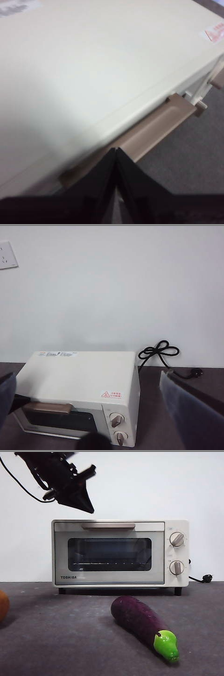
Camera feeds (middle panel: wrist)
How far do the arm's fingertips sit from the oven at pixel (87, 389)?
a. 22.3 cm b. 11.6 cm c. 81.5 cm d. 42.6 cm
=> d
